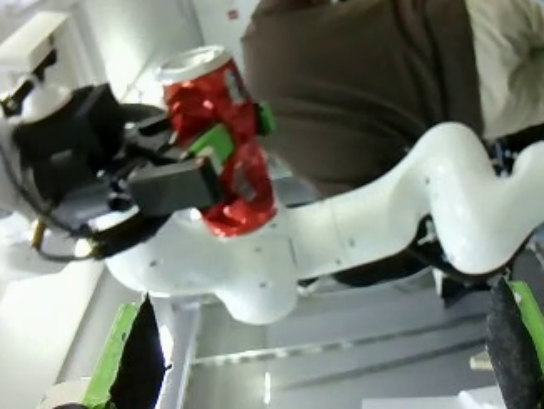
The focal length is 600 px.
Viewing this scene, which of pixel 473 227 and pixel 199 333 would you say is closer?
pixel 473 227

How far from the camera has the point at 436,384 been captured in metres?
3.374

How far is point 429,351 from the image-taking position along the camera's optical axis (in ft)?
11.822

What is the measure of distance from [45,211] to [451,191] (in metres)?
0.584

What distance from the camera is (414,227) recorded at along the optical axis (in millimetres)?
883

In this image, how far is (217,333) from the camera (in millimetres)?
4201

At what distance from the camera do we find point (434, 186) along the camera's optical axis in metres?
0.860

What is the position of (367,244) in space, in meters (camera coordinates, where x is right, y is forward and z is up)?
(0.136, 0.868, -0.058)

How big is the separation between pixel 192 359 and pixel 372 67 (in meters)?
3.066

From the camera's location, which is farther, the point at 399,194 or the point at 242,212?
the point at 399,194

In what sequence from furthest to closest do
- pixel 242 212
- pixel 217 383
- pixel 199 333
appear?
pixel 199 333 → pixel 217 383 → pixel 242 212

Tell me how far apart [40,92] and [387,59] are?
1.043m

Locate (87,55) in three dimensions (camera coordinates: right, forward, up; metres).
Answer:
(-1.038, 3.254, 0.816)

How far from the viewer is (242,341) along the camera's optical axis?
4080mm

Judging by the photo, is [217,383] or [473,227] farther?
[217,383]

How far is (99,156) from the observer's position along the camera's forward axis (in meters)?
0.417

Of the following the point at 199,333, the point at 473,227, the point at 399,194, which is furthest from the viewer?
the point at 199,333

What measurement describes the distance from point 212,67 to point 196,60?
0.67 inches

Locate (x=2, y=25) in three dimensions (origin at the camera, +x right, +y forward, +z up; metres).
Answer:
(-1.193, 2.436, 0.762)

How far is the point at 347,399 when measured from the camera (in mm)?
3447

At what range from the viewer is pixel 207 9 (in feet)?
19.071

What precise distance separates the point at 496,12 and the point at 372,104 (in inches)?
15.41

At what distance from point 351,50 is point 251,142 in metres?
0.975
